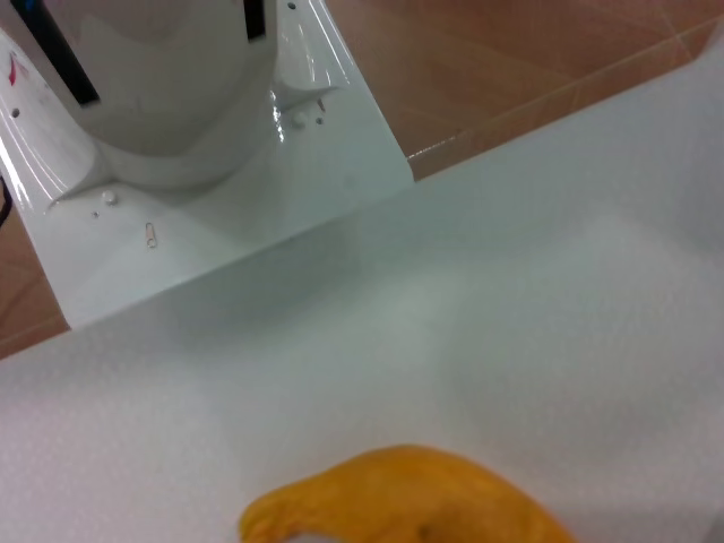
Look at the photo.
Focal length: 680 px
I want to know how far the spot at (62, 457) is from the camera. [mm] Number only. 212
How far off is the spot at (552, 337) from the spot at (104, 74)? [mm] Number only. 417
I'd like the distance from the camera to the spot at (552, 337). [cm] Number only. 23.6
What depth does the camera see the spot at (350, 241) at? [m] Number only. 0.233
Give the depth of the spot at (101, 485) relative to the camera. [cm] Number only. 21.2
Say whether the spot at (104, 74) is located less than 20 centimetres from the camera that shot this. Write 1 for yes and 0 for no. 0
